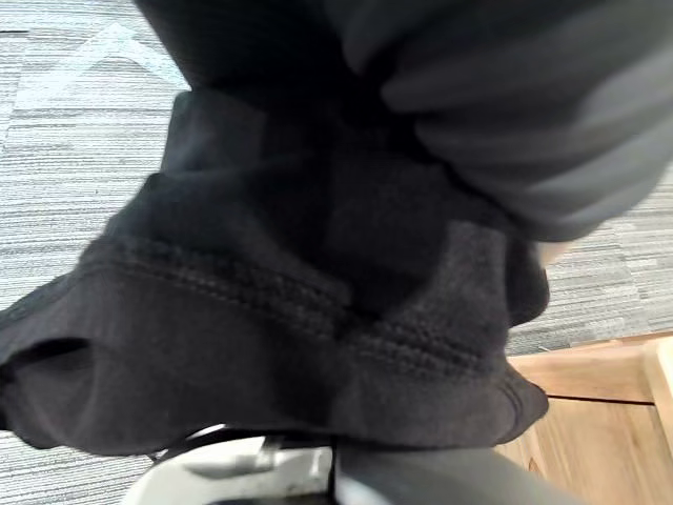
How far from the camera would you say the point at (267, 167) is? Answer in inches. 2.8
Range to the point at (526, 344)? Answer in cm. 68.1
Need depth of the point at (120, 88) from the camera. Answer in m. 0.685
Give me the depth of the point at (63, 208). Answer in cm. 58.3
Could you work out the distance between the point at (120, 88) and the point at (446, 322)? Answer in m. 0.887
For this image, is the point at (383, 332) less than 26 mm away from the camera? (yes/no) no
